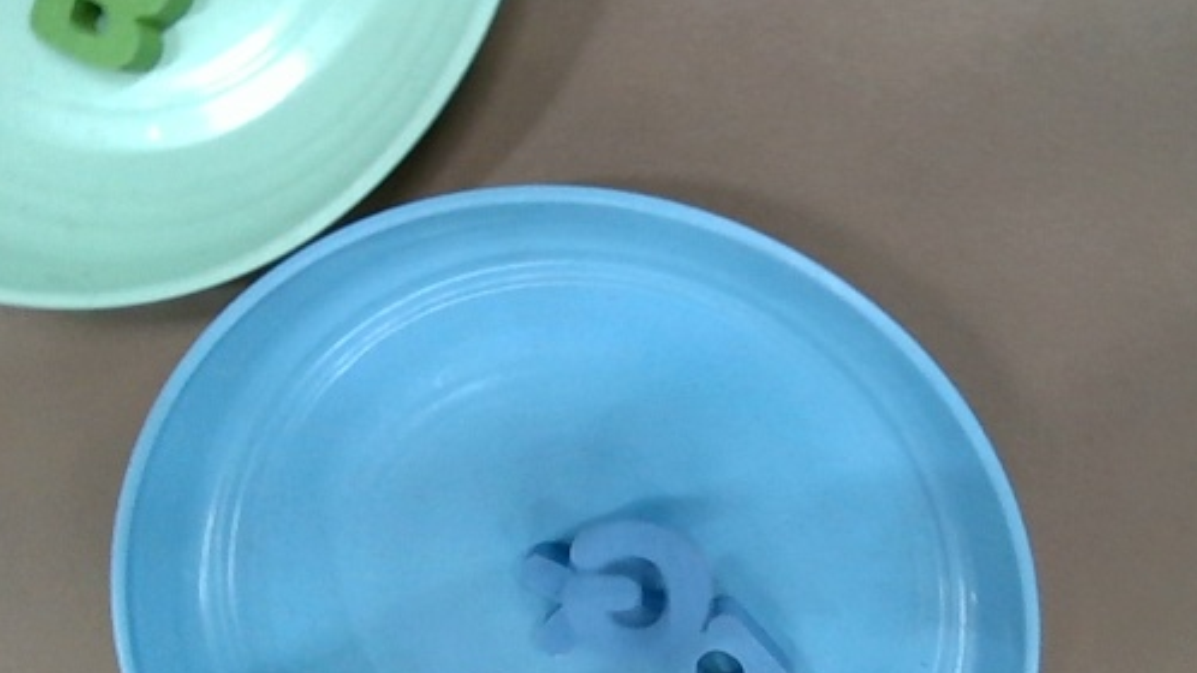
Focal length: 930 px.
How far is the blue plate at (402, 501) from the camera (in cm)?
19.4
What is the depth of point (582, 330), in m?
0.201
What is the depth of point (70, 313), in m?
0.212
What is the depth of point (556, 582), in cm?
20.8
